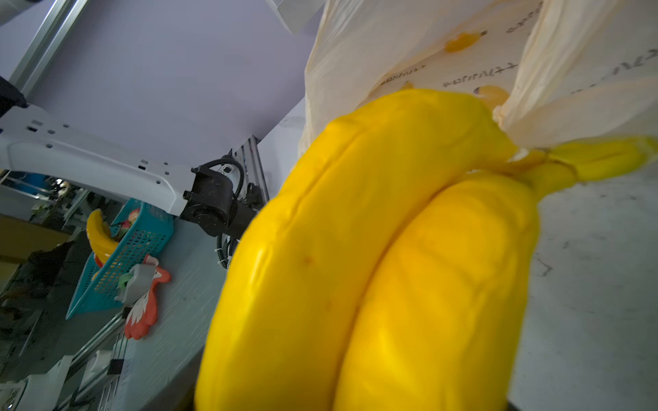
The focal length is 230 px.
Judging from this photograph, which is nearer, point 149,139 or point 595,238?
point 595,238

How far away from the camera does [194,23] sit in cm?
47.6

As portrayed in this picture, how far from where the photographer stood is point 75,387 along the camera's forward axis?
1.977ft

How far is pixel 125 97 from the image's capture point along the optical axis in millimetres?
526

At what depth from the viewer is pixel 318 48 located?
6.37 inches

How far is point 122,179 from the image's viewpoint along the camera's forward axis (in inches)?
12.09

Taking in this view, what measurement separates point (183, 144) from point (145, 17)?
0.891 ft

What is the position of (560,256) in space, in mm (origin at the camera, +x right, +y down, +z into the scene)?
(205, 47, 200)

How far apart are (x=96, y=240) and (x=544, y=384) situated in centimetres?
89.4

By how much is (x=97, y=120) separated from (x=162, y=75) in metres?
0.191

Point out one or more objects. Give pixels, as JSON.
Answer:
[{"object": "plastic bag", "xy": [410, 46]}]

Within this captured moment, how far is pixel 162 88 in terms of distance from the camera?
1.760 ft

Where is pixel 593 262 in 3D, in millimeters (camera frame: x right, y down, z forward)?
(219, 49, 188)

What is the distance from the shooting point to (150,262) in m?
0.643

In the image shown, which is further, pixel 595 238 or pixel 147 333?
pixel 147 333

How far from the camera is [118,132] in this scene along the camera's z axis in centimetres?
56.9

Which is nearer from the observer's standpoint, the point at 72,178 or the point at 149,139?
the point at 72,178

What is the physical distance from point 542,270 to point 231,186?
40.3 cm
